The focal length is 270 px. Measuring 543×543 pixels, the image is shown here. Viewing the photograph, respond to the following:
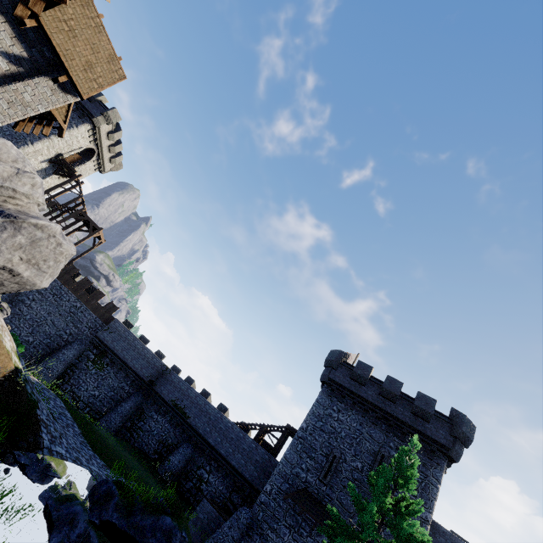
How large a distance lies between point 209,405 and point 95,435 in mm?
11457

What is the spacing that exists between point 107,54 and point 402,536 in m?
24.1

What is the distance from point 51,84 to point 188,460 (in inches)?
1113

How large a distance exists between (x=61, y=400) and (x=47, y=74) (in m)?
19.3

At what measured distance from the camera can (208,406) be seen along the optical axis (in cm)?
2766

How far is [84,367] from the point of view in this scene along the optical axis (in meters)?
28.5

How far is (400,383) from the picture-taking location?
886 inches

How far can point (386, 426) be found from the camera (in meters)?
21.4

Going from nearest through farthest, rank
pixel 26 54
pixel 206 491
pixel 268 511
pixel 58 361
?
pixel 26 54
pixel 268 511
pixel 206 491
pixel 58 361

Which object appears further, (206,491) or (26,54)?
(206,491)

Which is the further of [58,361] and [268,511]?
[58,361]

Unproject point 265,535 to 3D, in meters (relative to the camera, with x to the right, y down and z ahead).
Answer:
(-0.37, 17.57, 18.05)

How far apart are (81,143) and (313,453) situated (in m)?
41.8

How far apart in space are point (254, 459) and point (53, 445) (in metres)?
17.4

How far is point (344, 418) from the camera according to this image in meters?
22.2

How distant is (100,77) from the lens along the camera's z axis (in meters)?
11.6

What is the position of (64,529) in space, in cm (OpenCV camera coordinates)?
(-1945, 2414, 2545)

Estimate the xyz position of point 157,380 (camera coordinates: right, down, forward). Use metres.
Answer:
(-12.87, 12.29, 30.61)

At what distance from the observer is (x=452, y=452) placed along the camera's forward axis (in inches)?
753

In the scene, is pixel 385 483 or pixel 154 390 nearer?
pixel 385 483

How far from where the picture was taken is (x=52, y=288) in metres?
29.1

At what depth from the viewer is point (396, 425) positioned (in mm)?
21219

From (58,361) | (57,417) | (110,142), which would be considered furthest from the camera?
(110,142)
